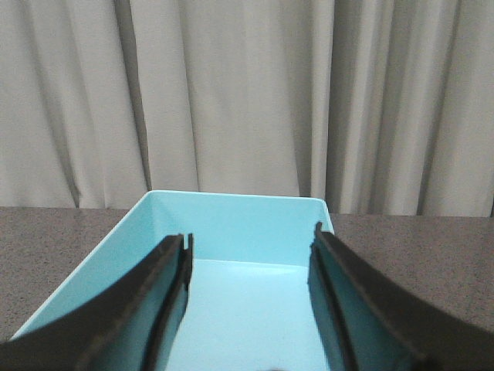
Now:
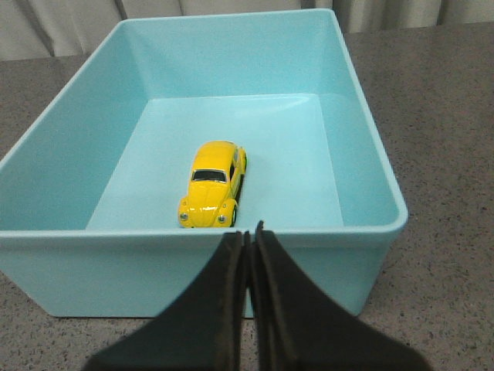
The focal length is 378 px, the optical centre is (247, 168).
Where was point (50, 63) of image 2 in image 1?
[74, 214]
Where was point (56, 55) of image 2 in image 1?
[80, 207]
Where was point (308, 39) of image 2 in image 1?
[303, 221]
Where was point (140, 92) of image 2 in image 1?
hidden
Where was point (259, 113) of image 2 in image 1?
[256, 281]
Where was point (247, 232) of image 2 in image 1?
out of view
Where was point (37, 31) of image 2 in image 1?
[70, 185]
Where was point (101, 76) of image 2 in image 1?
[123, 238]
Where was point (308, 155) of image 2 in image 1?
[299, 330]
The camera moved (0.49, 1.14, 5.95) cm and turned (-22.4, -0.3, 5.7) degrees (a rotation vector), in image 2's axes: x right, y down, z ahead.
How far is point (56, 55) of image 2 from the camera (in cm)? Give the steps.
In image 1: (80, 207)
Lens distortion: small
With the camera's turn undone = (80, 207) rotated by (22.4, 0.3, -5.7) degrees = (75, 74)
Parallax in x = 75 − 56 = 19 px
Pixels from centre = 75 − 247 = -172 px
Depth = (focal length × move right − pixels from centre × move ahead) / parallax = (378 × 0.49 − (-172) × 5.95) / 19 = (185.22 − (-1023.4)) / 19 = 1208.62 / 19 = 63.6 cm
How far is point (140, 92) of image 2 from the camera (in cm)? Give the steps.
In image 1: hidden, so can't triangulate
Estimated depth ≈ 46.5 cm
